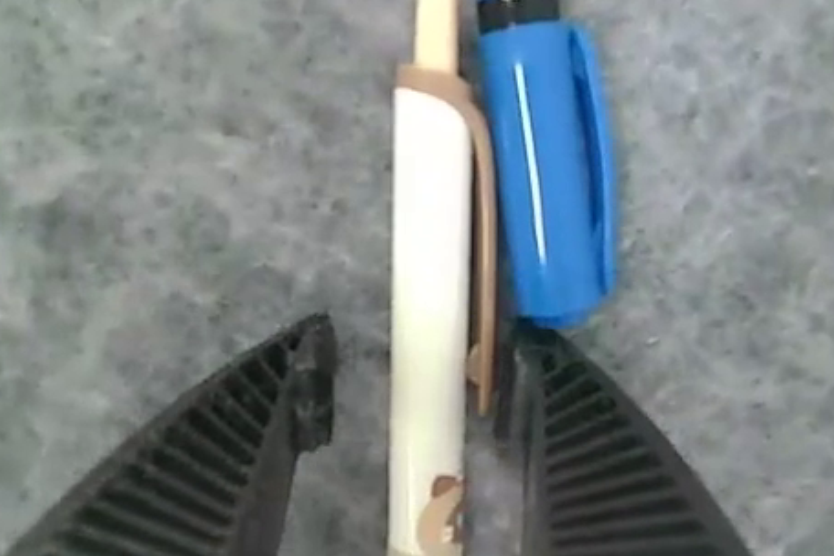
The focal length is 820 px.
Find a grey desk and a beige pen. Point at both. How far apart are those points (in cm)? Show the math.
Grey desk: at (74, 178), depth ≈ 14.9 cm
Beige pen: at (423, 178), depth ≈ 13.5 cm
Difference across the image ≈ 6.3 cm
Depth difference = 14.9 − 13.5 = 1.4 cm
Distance = √(difference across the image² + depth difference²) = √(6.3² + 1.4²) = 6.5 cm
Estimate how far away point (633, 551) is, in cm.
8.6
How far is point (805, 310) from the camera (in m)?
0.144
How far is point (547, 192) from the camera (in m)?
0.131
